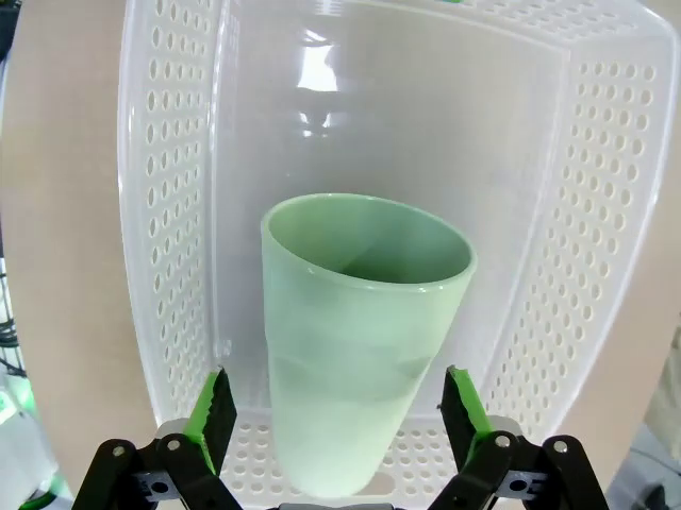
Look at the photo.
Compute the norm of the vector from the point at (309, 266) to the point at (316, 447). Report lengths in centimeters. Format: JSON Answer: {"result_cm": 10.2}
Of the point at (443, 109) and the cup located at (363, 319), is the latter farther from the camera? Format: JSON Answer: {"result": false}
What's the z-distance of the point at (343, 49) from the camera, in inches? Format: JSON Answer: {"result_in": 7.9}
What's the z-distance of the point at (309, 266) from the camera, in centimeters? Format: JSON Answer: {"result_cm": 12.4}
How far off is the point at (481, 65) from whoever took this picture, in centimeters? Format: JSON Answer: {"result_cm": 20.7}
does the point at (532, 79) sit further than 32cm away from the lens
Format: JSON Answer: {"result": false}
